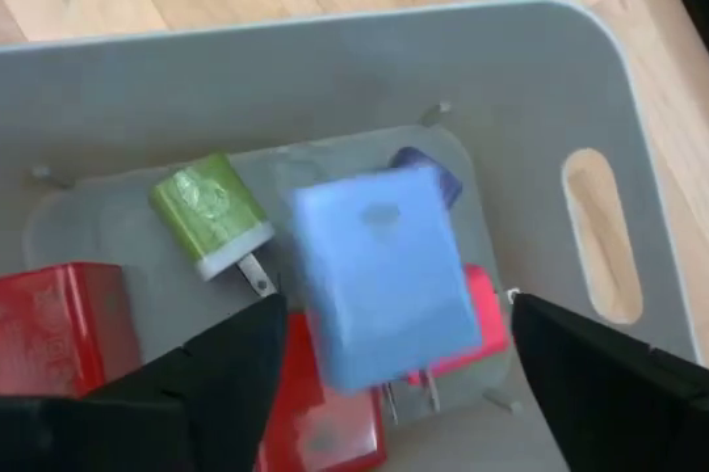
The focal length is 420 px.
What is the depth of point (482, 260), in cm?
19.8
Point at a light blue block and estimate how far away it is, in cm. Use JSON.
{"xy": [348, 215], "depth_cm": 11.5}
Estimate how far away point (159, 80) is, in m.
0.108
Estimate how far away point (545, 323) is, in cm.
8.7
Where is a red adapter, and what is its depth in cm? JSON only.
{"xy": [54, 338], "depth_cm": 11.5}
